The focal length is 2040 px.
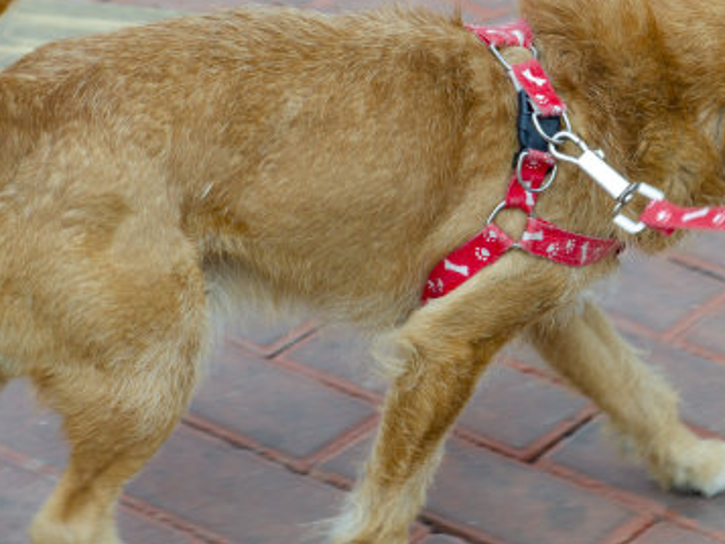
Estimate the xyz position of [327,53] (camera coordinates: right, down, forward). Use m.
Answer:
(-0.06, -0.39, 3.65)

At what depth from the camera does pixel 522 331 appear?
12.4ft

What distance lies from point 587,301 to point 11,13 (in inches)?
84.2

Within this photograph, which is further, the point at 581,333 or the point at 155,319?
the point at 581,333

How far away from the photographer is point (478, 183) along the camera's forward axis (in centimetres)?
367

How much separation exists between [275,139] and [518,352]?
1.11 metres

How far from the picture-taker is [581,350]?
4068mm

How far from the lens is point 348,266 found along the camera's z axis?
12.1 feet

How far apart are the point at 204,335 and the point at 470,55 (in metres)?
0.72

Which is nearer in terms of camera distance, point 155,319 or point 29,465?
point 155,319

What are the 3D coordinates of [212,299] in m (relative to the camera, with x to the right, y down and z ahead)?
(-0.26, 0.05, 3.62)

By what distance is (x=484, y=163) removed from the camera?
3.68 m

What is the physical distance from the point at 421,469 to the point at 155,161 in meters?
0.77

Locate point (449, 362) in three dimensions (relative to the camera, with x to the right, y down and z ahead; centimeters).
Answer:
(16, 16, 363)

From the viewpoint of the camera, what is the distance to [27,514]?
3.99 metres

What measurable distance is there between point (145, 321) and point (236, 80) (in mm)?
459

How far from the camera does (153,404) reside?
11.5ft

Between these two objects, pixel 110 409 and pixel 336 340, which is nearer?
pixel 110 409

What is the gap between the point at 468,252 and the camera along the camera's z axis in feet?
12.0

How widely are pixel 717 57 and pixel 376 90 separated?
2.12 feet

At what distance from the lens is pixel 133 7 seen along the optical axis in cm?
551
